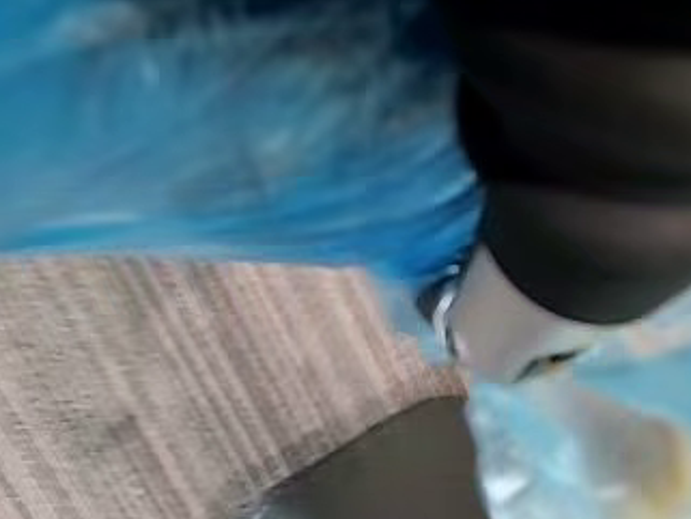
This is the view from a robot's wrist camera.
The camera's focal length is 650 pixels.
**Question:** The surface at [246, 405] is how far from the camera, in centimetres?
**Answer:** I'd say 59.4 cm.

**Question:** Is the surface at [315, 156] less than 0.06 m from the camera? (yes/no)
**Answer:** no

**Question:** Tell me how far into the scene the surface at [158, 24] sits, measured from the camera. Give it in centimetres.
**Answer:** Close to 9.0 cm.

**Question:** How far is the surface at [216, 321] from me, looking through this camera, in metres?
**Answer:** About 0.590 m from the camera.

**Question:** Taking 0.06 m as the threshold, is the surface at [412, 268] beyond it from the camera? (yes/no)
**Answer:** yes

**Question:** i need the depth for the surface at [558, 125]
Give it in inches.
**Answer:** Approximately 2.3 in.

